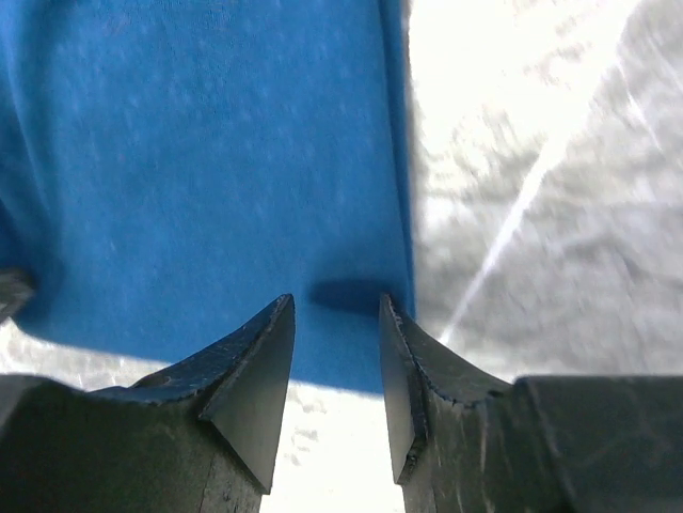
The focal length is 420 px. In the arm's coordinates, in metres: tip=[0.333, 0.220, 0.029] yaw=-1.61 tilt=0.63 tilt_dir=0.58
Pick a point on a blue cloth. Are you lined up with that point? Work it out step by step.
Blue cloth: at (202, 159)
Spot straight below the gripper: (344, 297)
Error right in the picture ~ -0.056 m
Error up in the picture ~ 0.048 m
Picture right, in the arm's axes = (cos(yaw), sin(yaw)) = (cos(-1.61), sin(-1.61)) = (-0.039, -0.999)
Picture up, in the arm's axes = (-sin(yaw), cos(yaw)) = (0.999, -0.039)
Move = error right * picture right + error up * picture up = -0.056 * (-0.039, -0.999) + 0.048 * (0.999, -0.039) = (0.050, 0.054) m
New position = tip + move = (0.333, 0.220) + (0.050, 0.054) = (0.383, 0.274) m
Distance to move = sqrt(0.050**2 + 0.054**2) = 0.074 m
Lined up (within 0.02 m)? 0.074 >= 0.02, so no
